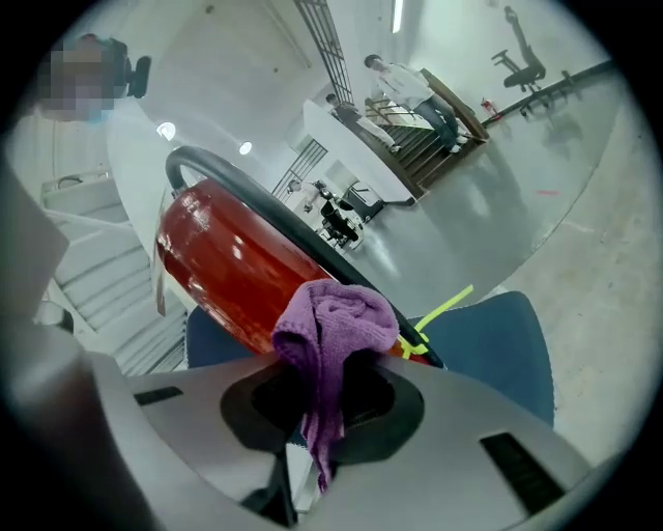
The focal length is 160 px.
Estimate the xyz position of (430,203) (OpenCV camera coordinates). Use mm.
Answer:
(1056, -646, 1377)

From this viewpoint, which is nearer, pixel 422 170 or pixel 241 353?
pixel 241 353

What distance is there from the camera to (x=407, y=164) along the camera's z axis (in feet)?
6.758

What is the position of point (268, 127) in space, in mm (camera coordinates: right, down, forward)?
(-2032, -4815, 4137)

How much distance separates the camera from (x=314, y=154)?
15.698 feet

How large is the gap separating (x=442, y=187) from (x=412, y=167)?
0.854 m

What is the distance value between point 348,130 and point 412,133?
5.200 feet

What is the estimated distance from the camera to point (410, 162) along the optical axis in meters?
2.026

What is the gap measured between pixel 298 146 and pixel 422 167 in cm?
472.5

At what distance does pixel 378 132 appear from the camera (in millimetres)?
2124

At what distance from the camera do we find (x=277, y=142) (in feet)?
15.493

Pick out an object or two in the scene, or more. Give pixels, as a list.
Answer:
- yellow tie [444,306]
- black hose [268,213]
- bunched purple cloth [337,316]
- fire extinguisher [224,263]

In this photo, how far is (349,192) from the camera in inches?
152.10

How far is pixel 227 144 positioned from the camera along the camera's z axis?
12.186 ft

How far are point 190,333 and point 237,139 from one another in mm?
6197

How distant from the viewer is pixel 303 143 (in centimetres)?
467.5
